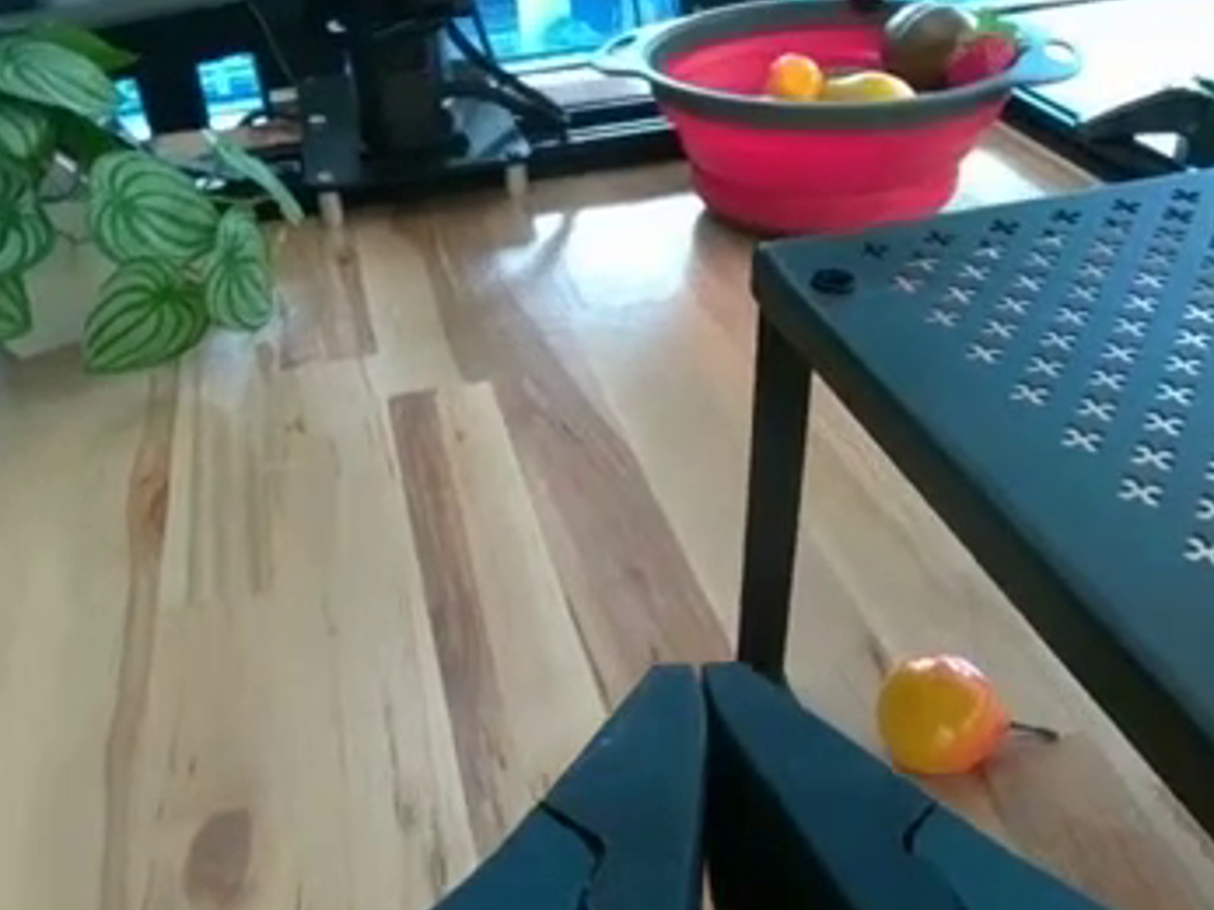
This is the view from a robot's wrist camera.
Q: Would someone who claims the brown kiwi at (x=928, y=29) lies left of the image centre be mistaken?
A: Yes.
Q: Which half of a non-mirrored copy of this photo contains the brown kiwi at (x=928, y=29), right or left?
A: Right.
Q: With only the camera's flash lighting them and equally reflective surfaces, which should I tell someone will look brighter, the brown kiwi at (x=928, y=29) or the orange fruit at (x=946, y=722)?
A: The orange fruit.
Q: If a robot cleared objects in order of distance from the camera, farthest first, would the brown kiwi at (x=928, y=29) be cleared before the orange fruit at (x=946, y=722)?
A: Yes.
